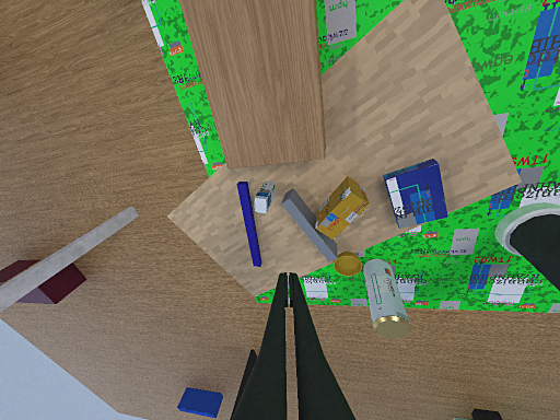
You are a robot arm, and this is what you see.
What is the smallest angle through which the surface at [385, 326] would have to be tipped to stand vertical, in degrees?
88 degrees
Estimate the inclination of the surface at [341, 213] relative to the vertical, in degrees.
90 degrees
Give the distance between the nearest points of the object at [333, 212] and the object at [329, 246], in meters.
0.01 m
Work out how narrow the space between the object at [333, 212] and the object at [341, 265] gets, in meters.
0.08 m
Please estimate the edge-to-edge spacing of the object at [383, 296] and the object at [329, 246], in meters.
0.07 m
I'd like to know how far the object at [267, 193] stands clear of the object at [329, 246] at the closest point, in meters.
0.02 m
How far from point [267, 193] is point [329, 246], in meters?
0.15 m
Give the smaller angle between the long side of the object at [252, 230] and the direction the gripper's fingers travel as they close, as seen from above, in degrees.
85 degrees
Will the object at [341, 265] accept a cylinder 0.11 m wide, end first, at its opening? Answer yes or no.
no
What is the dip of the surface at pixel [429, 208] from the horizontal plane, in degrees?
0 degrees
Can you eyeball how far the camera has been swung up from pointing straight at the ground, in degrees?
32 degrees
